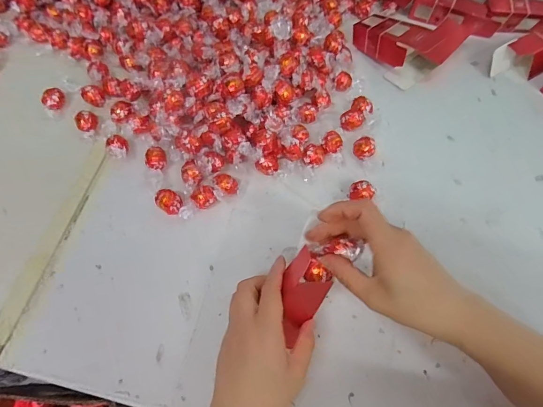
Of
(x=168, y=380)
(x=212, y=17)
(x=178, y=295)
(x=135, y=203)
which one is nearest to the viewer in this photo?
(x=168, y=380)

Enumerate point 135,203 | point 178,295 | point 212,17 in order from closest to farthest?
1. point 178,295
2. point 135,203
3. point 212,17

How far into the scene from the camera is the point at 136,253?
1.371ft

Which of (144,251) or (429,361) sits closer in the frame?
(429,361)

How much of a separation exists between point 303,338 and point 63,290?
11.05 inches

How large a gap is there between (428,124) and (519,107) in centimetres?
14.6

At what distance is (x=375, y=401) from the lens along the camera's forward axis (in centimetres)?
35.4

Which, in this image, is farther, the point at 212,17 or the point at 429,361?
the point at 212,17

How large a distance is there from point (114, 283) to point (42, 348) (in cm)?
9.3

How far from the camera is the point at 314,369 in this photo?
36.8 cm

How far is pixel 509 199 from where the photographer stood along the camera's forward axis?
1.472ft

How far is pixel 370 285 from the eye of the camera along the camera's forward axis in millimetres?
277

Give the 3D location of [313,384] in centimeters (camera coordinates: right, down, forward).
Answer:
(4.4, 18.9, 36.2)

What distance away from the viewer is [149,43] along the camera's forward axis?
0.532 meters

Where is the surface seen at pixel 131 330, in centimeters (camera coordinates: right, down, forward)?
(-15.4, 14.1, 38.3)

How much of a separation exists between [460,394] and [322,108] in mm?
379

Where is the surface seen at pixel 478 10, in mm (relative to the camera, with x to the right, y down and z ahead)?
(328, -307, 550)

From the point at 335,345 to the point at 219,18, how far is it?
1.562ft

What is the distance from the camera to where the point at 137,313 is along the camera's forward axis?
0.390 m

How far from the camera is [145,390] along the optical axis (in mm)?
357

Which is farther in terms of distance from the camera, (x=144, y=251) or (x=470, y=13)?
(x=470, y=13)

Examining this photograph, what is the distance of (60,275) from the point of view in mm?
404

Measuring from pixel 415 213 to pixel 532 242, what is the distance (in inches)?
5.57
